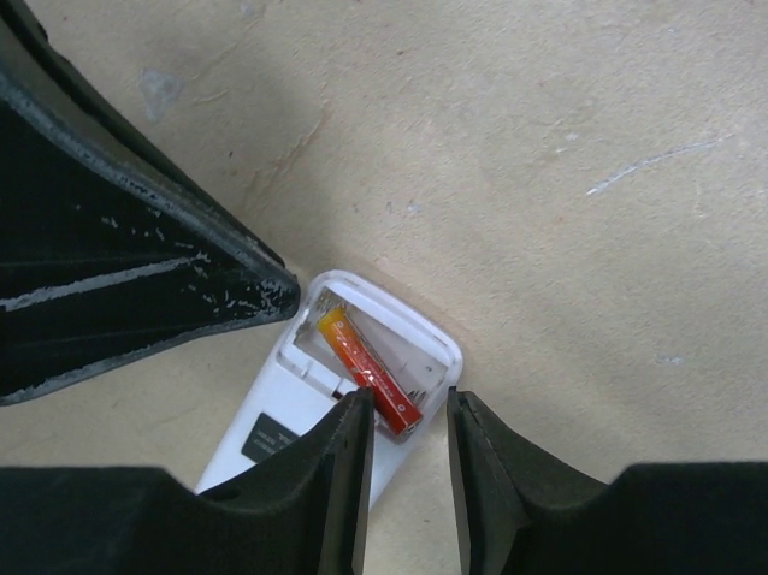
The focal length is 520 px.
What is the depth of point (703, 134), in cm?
14.6
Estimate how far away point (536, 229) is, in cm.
15.9
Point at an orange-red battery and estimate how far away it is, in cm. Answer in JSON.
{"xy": [399, 412], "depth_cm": 15.4}
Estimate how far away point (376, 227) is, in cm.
16.8
